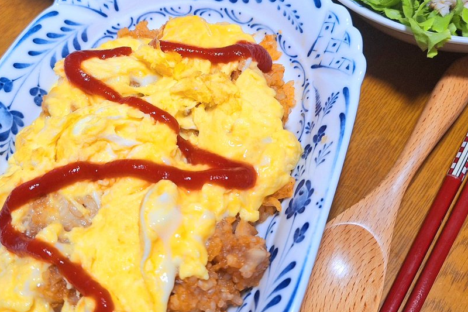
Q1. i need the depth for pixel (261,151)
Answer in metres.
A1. It's roughly 0.311 m from the lens.

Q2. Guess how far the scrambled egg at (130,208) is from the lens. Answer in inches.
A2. About 11.6 in.

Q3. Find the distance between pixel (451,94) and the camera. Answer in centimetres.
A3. Around 33.3 cm.

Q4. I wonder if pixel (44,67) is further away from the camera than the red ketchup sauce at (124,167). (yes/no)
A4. Yes.

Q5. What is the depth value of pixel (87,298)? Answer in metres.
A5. 0.281 m.

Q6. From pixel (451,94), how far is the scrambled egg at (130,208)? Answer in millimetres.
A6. Somewhere around 153 mm.

